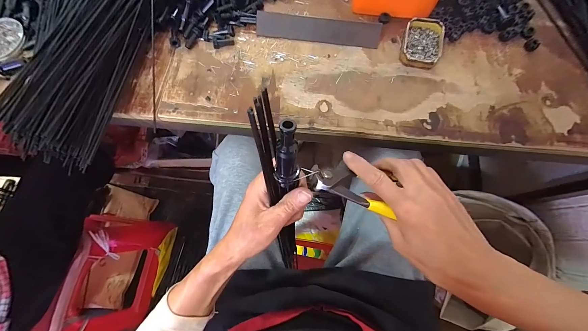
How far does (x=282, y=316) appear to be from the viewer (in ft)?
1.289

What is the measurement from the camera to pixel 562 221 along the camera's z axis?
1.968ft

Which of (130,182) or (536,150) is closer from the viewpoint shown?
(536,150)

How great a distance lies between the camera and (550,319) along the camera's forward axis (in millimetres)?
205

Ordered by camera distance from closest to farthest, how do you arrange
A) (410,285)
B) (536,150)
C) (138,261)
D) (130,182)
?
1. (536,150)
2. (410,285)
3. (138,261)
4. (130,182)

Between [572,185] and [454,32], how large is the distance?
19.11 inches

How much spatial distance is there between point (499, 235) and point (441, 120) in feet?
1.644

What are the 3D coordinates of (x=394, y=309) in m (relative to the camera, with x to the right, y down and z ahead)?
(0.181, 0.260, 0.446)

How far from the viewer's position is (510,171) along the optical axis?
29.50 inches

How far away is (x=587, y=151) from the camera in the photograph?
14.02 inches

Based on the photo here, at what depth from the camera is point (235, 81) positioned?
1.407ft

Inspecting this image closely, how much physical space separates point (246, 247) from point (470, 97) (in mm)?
407

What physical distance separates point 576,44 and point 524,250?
485 millimetres

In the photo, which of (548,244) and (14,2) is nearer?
(14,2)

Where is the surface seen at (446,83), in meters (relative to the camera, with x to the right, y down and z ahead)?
(0.251, -0.135, 0.407)

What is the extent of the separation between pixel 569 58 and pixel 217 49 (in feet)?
1.906

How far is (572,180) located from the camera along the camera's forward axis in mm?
571

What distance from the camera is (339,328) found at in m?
0.387

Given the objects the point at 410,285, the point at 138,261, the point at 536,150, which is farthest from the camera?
the point at 138,261

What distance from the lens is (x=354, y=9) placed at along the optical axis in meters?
0.457

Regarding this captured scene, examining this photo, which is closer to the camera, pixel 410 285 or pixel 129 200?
pixel 410 285

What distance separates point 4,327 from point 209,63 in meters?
0.643

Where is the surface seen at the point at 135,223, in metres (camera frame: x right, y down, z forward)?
(-0.655, 0.241, 1.024)
